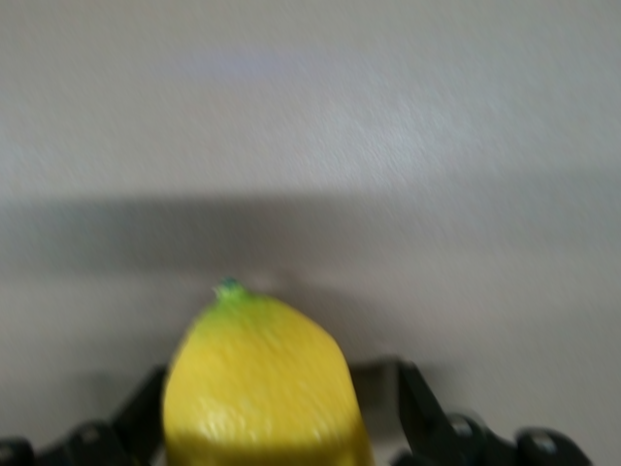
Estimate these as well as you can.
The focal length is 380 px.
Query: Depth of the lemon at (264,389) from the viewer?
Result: 9.6 centimeters.
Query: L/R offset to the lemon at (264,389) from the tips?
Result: Left: 0.2 centimeters.
